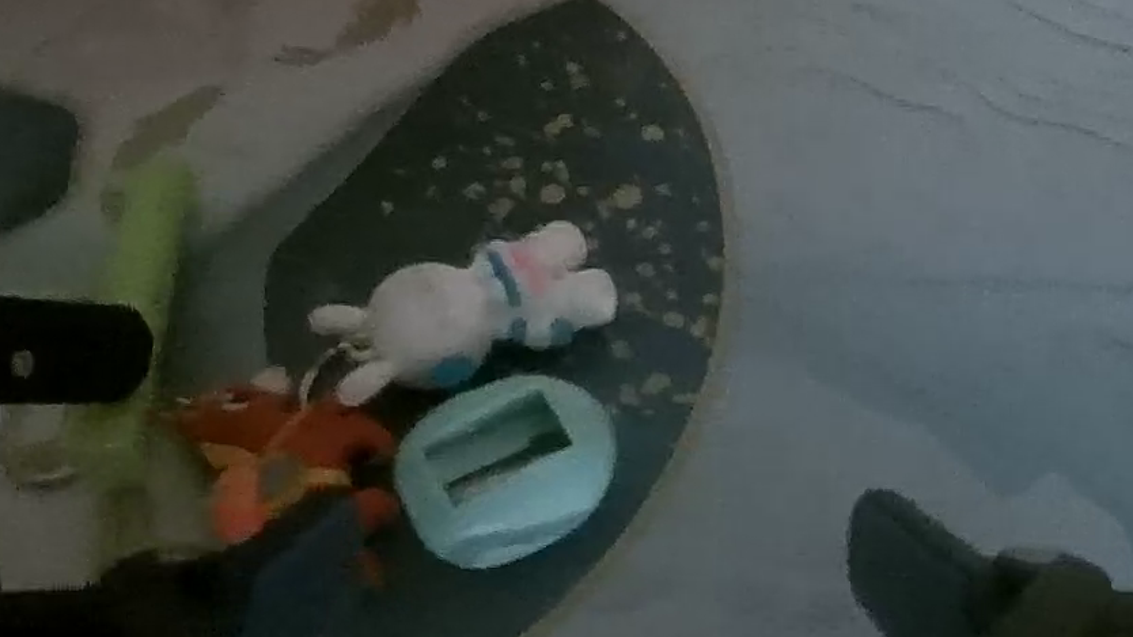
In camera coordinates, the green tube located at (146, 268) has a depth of 20.2 cm.
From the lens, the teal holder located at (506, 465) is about 16.4 cm away.
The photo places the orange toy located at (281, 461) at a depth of 17.1 cm.
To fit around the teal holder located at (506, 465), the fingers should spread 3.8 cm.
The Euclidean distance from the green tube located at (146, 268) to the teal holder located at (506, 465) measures 9.7 cm.
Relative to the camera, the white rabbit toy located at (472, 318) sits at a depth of 18.2 cm.
